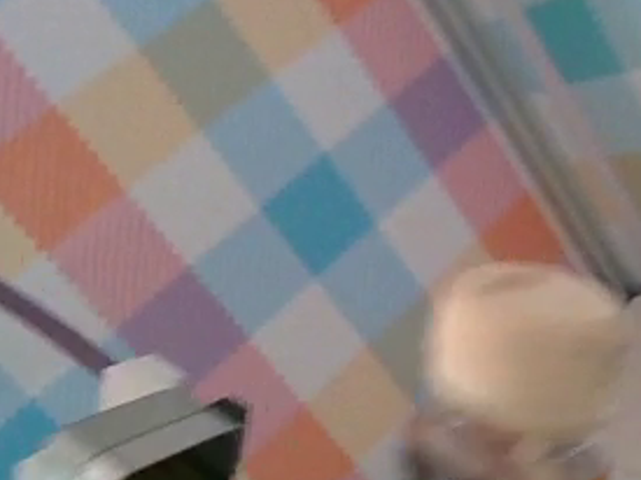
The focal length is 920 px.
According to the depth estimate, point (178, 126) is 85.7 cm from the camera.
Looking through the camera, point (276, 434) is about 88.9 cm away.
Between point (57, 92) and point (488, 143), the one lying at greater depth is point (488, 143).
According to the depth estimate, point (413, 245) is 95.4 cm from the camera.
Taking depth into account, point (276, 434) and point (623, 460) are 33.1 cm apart.
